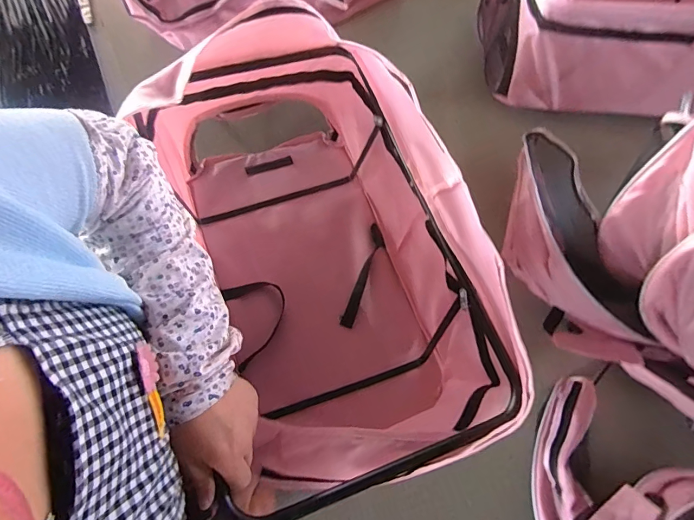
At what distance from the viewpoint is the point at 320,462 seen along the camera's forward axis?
41.7 centimetres

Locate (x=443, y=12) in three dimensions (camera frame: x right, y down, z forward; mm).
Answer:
(220, -565, 906)

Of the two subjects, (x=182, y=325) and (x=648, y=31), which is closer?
(x=182, y=325)

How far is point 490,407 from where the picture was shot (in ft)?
1.53

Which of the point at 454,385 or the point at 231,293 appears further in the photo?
the point at 231,293

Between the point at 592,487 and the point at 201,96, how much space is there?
0.83 metres

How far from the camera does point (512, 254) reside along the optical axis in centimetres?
69.2

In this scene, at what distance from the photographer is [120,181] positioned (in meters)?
0.32

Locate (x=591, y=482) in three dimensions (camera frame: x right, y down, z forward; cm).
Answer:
(36.9, 33.8, 61.6)

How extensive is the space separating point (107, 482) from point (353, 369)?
0.41 metres

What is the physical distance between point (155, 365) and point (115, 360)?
0.05 metres

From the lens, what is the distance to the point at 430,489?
0.59 meters

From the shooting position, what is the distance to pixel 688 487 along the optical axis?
530mm

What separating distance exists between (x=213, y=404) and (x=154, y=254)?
0.463 ft

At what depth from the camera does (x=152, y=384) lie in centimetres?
29.9

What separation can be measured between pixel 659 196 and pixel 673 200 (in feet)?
0.05

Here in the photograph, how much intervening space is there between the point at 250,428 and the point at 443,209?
0.33 meters

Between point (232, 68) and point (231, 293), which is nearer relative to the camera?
point (232, 68)

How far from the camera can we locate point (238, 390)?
0.37m

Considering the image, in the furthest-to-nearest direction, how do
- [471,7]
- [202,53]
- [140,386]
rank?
1. [471,7]
2. [202,53]
3. [140,386]

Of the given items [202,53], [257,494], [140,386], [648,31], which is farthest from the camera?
[648,31]

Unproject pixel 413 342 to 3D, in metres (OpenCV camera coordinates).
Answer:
(0.104, 0.129, 0.629)

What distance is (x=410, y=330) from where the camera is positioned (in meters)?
0.64
